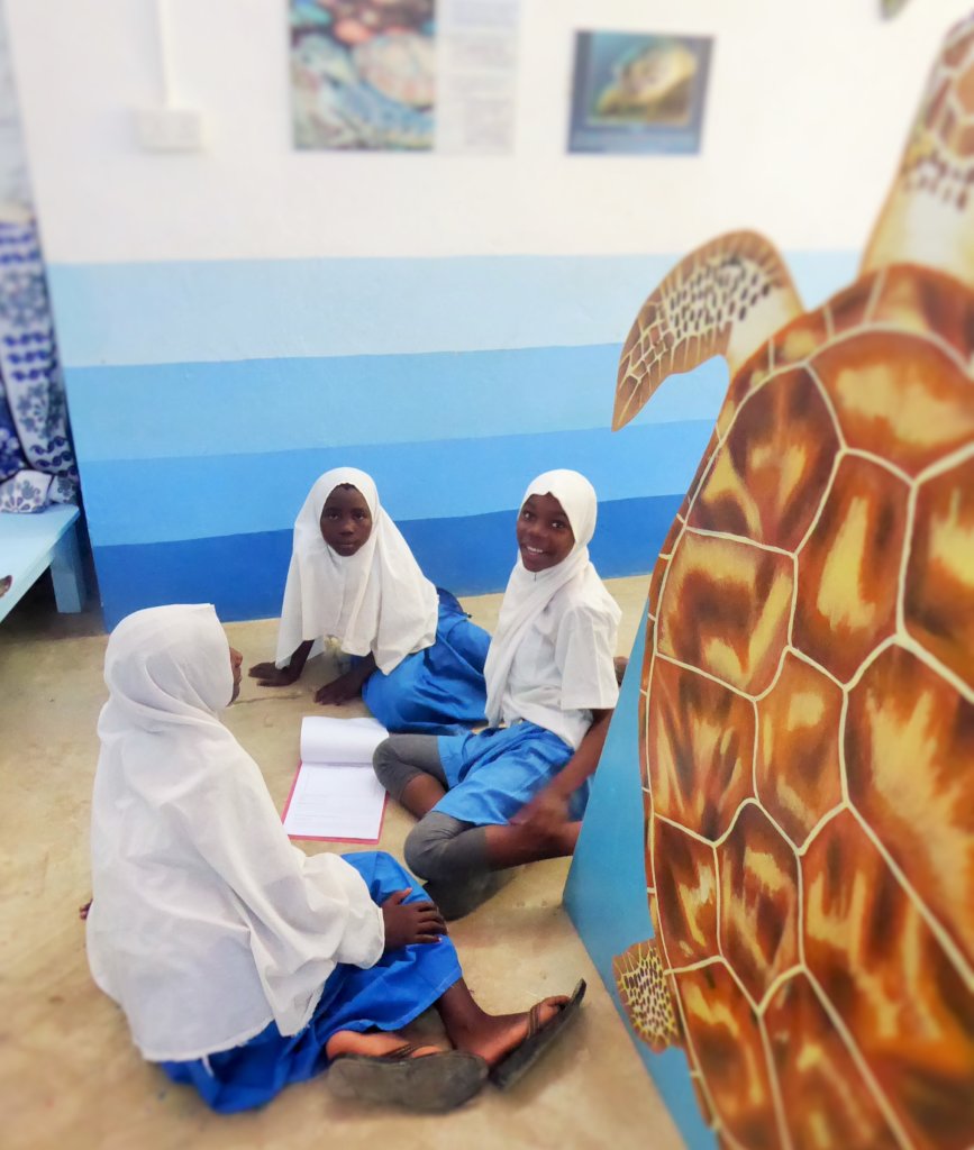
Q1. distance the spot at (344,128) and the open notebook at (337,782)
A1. Approximately 1.22 metres.

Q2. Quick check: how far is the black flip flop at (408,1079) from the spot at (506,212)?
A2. Approximately 1.55 metres.

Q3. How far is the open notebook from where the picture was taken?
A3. Approximately 2.37 metres.

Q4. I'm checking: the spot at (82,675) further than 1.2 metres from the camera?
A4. Yes.

